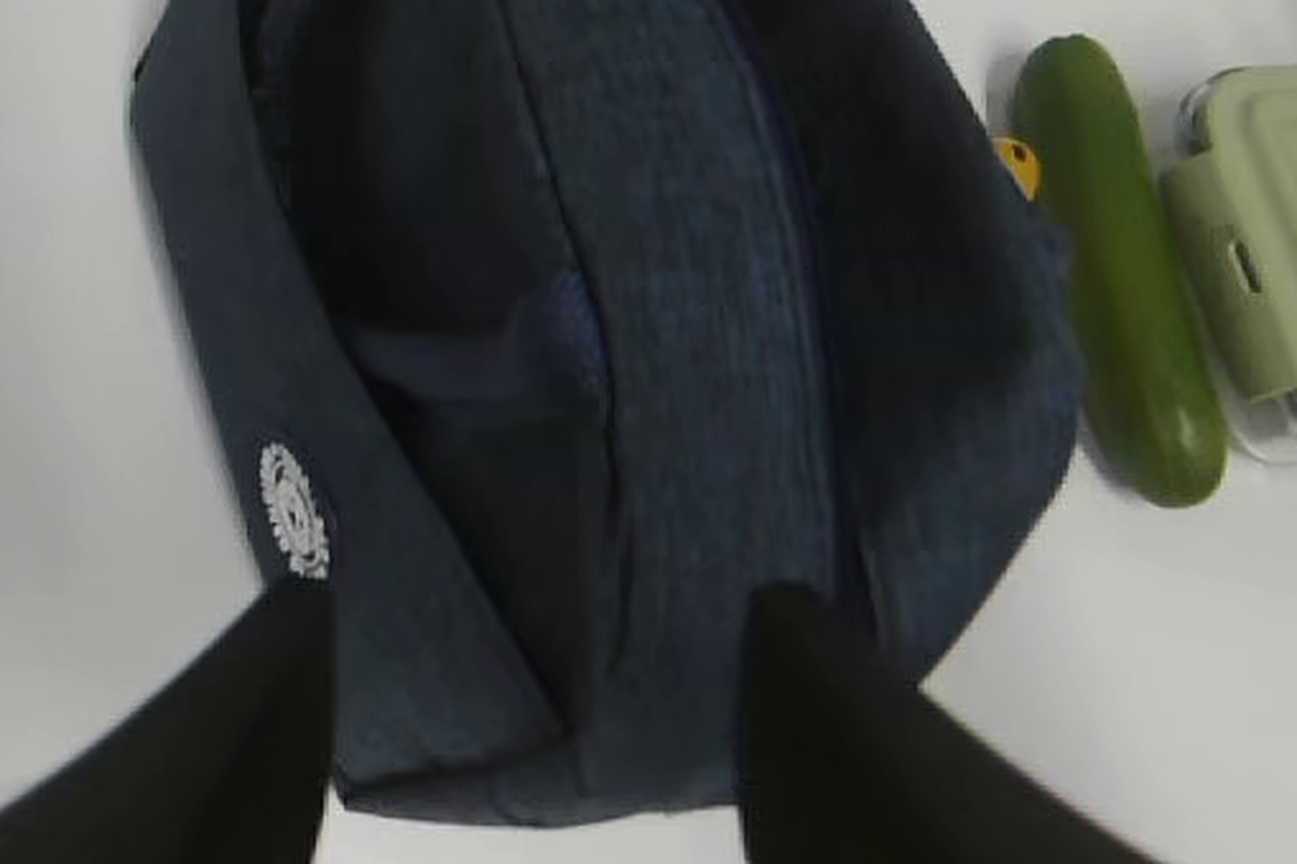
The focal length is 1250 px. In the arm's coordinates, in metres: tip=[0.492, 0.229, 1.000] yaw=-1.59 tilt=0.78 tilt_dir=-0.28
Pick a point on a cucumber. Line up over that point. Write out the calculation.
Cucumber: pixel (1147, 386)
Going straight down, the gripper lands at: (320, 748)
Error right in the picture ≈ 0.242 m
Error up in the picture ≈ 0.109 m
Picture right, in the arm's axes = (cos(yaw), sin(yaw)) = (cos(-1.59), sin(-1.59)) = (-0.019, -1.000)
Picture up, in the arm's axes = (-sin(yaw), cos(yaw)) = (1.000, -0.019)
Move = error right · picture right + error up · picture up = 0.242 · (-0.019, -1.000) + 0.109 · (1.000, -0.019) = (0.104, -0.244) m
Goal = tip + move = (0.492, 0.229) + (0.104, -0.244) = (0.596, -0.015) m
Distance to move = √(0.104² + (-0.244)²) = 0.265 m
Lined up before the move (within 0.02 m)? 0.265 ≥ 0.02, so no
